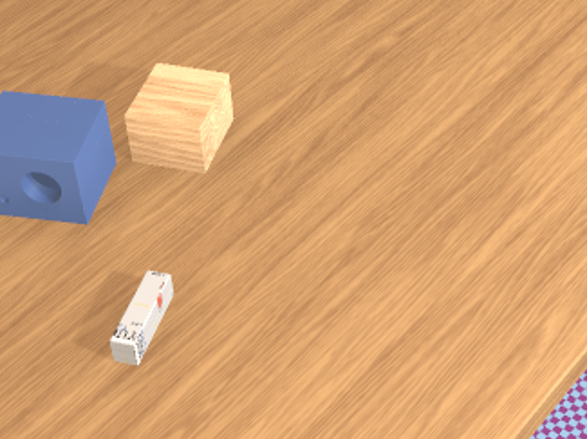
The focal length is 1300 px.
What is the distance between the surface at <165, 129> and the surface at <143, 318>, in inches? 7.6
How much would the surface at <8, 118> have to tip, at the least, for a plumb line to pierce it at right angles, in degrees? 0
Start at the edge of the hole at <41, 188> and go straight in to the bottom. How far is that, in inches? 0.7
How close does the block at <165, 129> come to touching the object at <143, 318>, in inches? 5.4
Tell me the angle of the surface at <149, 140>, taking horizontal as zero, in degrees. 90
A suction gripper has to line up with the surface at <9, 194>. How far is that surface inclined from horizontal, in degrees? 88
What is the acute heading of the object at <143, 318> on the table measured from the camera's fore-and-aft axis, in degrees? 20
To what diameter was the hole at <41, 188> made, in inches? 1.3
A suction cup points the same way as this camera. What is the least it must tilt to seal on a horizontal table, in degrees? 47
